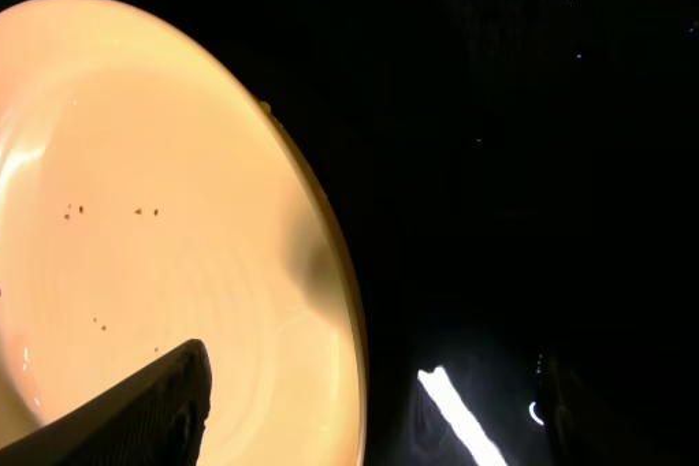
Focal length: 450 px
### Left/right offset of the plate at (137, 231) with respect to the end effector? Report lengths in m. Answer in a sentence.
The lateral shift required before the jaws line up with the plate at (137, 231) is 0.069 m to the left.

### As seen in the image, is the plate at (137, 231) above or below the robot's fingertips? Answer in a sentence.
In the image, the plate at (137, 231) is above the robot's fingertips.

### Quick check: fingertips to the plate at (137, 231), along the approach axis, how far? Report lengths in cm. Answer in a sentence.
Counting only the direction the gripper points, the plate at (137, 231) is ahead of the jaw tips by 4.5 cm.

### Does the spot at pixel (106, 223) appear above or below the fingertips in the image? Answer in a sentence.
In the image, the spot at pixel (106, 223) is above the fingertips.

